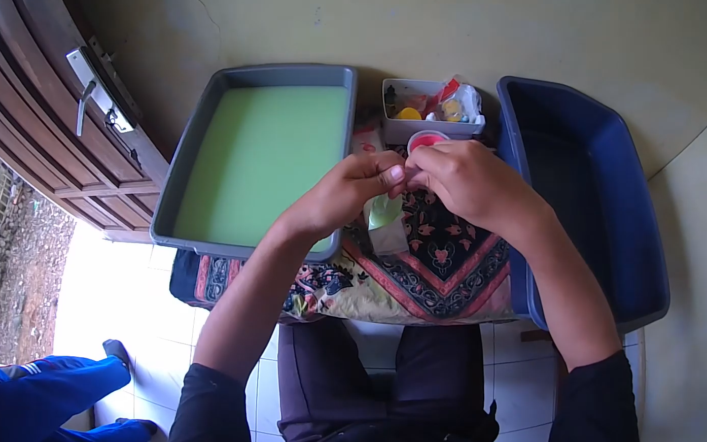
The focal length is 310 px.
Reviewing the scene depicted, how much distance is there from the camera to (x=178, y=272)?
510mm

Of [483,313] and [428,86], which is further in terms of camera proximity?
[428,86]

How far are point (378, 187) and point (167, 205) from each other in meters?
0.360

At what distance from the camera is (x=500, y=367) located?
1.052m

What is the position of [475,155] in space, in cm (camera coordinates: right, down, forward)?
(10.1, -5.5, 24.1)

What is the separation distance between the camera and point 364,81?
1.995ft

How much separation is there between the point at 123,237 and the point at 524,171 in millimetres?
1540

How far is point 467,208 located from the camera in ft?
0.831

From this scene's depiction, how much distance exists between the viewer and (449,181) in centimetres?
24.8

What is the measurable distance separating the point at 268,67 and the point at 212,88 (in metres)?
0.123

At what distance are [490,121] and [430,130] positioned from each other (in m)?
0.199

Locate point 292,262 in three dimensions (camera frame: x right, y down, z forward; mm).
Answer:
(-64, 44, 320)

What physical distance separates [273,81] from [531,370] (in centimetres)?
141.9

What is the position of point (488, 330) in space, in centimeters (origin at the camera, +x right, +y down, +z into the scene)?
(53.7, 43.7, 110.8)

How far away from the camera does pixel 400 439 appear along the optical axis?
0.350 metres

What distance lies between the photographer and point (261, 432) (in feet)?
3.011

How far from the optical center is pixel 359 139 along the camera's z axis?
0.607m

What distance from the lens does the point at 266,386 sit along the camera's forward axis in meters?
1.000

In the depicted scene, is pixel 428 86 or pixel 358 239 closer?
pixel 358 239

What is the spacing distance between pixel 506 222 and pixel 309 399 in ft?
1.601
